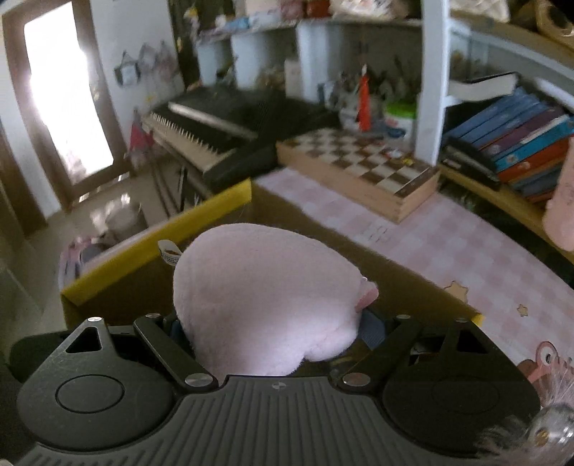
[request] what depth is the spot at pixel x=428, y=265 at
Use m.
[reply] 0.303 m
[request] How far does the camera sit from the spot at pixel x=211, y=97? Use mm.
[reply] 921 mm
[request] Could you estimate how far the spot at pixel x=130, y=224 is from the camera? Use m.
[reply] 1.240 m
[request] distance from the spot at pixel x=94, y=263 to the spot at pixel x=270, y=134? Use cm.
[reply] 43.5 cm
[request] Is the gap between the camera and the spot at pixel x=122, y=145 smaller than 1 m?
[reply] nope
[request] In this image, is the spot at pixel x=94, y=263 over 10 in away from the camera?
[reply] yep
